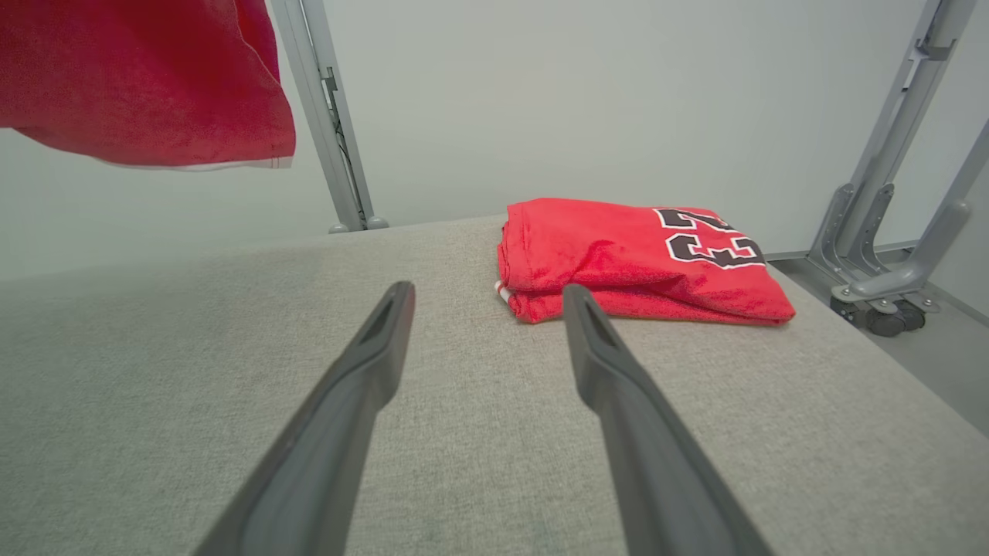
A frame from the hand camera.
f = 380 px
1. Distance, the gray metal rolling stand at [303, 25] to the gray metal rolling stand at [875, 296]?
The distance is about 104.0 cm.
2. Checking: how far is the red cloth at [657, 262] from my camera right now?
26.3 cm, roughly.
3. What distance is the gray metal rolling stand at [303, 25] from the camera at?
Roughly 51.9 cm from the viewpoint.
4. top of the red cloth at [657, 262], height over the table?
Its top is 3.5 cm up.
